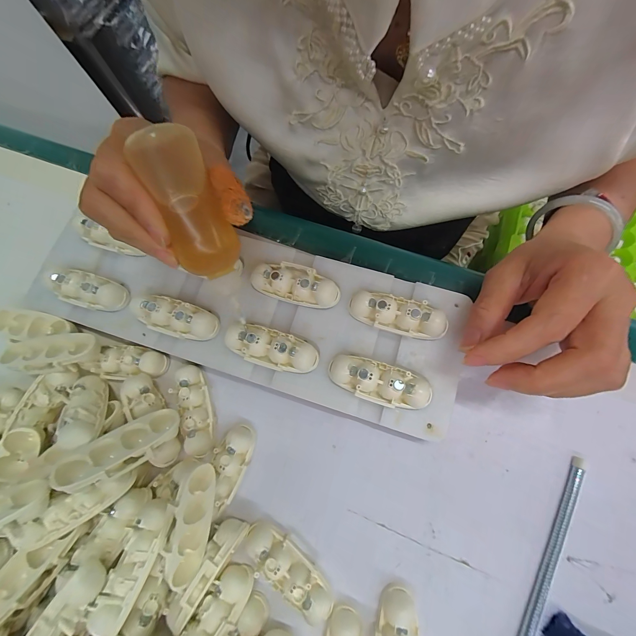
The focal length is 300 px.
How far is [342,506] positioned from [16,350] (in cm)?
24.7

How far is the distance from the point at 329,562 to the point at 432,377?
13.3cm

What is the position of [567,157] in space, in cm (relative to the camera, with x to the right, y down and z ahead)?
(18.0, -11.6, 21.9)

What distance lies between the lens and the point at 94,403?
0.655ft

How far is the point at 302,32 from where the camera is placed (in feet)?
0.629

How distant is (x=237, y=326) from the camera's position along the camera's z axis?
0.649ft

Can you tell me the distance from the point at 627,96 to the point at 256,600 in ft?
1.243

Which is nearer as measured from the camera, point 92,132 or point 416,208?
point 416,208

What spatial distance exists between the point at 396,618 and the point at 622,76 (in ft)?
1.115

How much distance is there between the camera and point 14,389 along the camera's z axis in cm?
21.5

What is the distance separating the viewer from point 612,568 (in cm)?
17.6

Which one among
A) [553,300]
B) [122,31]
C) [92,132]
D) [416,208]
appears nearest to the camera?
[553,300]

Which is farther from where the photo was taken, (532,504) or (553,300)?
(532,504)

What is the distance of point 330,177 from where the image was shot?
0.843 feet

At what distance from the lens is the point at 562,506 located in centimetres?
18.6

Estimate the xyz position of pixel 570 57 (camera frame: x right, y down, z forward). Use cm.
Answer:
(14.1, -14.6, 17.0)

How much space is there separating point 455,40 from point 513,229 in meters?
0.351

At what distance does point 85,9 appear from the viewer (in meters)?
0.781

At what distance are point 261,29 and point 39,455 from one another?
306 millimetres

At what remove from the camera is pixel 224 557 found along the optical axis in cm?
17.4

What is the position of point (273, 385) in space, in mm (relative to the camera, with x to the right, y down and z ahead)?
(-29, 44, 201)

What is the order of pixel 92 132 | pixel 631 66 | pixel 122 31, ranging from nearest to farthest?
1. pixel 631 66
2. pixel 122 31
3. pixel 92 132

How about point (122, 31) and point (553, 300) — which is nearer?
point (553, 300)
